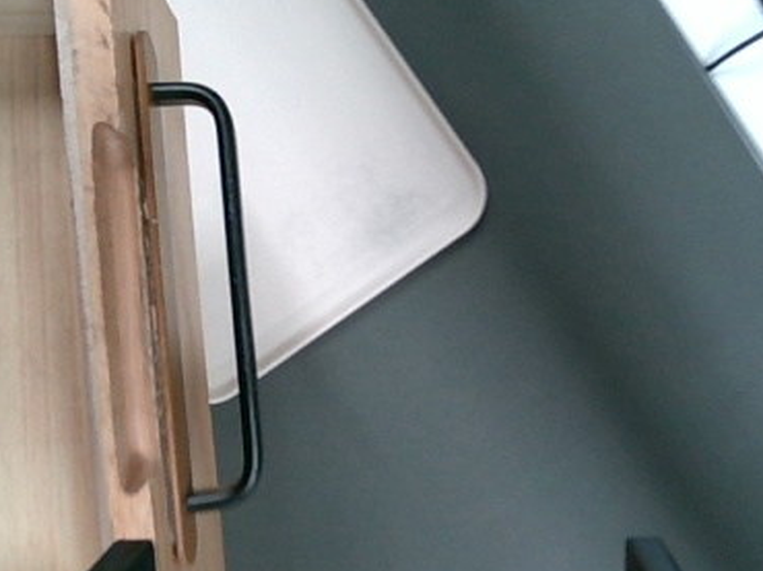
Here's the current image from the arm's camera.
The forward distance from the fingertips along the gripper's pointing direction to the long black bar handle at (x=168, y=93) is 168 mm.
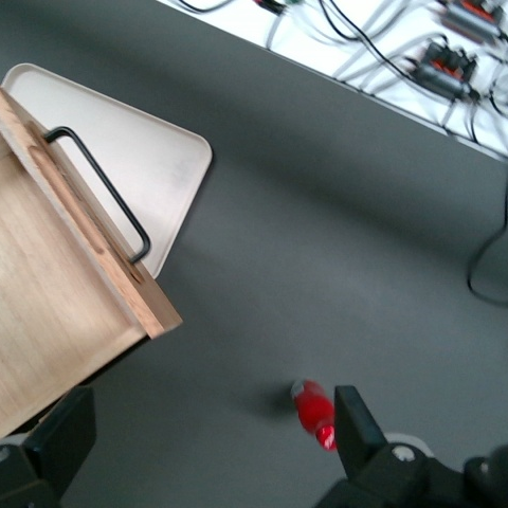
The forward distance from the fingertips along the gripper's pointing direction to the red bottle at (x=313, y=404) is 366 mm.
